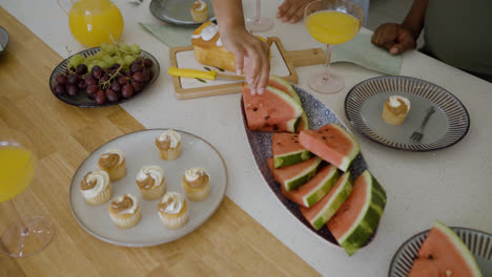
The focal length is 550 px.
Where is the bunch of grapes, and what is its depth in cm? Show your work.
Pixel: (106, 73)
Edge pixels: (57, 83), (152, 64)
Span in the image = sqrt((152 - 57)^2 + (83 - 64)^2) = 97 px
Physical span ≈ 21.1 cm
Depth = focal length * physical span / span in the image = 550 * 21.1 / 97 = 119.6 cm
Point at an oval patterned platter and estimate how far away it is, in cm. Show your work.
Pixel: (264, 153)
Edge pixels: (293, 86), (312, 231)
Span in the image = sqrt((312 - 293)^2 + (231 - 86)^2) = 146 px
Physical span ≈ 28.7 cm
Depth = focal length * physical span / span in the image = 550 * 28.7 / 146 = 108.1 cm
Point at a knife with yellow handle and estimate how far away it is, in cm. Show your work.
Pixel: (202, 75)
Edge pixels: (167, 70), (243, 79)
Span in the image = sqrt((243 - 167)^2 + (79 - 70)^2) = 77 px
Physical span ≈ 17.0 cm
Depth = focal length * physical span / span in the image = 550 * 17.0 / 77 = 121.4 cm
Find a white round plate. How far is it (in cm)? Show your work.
Pixel: (173, 175)
Edge pixels: (73, 213), (224, 163)
Span in the image = sqrt((224 - 73)^2 + (213 - 163)^2) = 159 px
Physical span ≈ 29.1 cm
Depth = focal length * physical span / span in the image = 550 * 29.1 / 159 = 100.7 cm
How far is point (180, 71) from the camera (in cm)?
123.8
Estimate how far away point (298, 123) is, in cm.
108.8
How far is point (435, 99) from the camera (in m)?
1.169
